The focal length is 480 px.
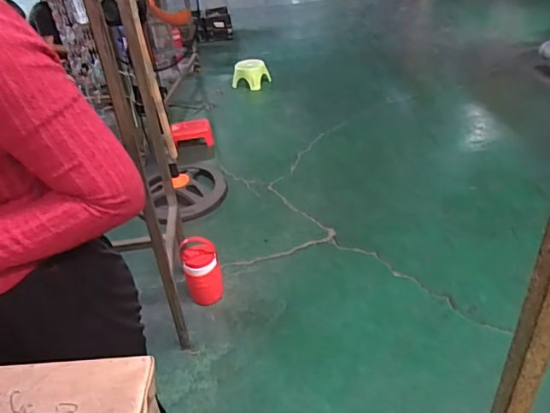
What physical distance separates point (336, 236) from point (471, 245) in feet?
1.80

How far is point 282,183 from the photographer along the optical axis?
2495 mm

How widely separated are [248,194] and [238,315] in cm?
81.3

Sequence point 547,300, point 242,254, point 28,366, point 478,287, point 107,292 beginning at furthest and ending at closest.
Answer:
point 242,254, point 478,287, point 107,292, point 28,366, point 547,300

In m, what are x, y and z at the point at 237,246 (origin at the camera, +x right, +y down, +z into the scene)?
(-0.161, 0.172, 2.068)

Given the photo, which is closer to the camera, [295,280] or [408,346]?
[408,346]

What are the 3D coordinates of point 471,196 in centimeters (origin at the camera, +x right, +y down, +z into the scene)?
(93.3, -4.7, 226.0)

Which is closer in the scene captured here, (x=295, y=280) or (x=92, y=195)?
(x=92, y=195)

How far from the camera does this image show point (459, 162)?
251.0cm

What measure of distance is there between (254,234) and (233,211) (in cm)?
24.4

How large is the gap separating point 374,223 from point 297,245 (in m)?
0.37

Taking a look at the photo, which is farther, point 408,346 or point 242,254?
point 242,254

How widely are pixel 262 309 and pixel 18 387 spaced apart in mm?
1197

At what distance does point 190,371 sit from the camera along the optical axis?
1.56 m

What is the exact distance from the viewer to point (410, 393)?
142.4 centimetres

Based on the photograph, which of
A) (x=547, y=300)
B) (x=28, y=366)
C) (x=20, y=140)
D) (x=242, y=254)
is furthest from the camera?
(x=242, y=254)

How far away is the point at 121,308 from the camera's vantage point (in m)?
0.77

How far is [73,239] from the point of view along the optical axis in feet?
1.88

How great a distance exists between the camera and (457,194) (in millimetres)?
2284

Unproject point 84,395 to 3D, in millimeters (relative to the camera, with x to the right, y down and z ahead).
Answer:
(-233, 231, 583)

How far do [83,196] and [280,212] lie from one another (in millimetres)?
1724

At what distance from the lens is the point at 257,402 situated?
4.788 ft

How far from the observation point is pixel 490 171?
93.57 inches
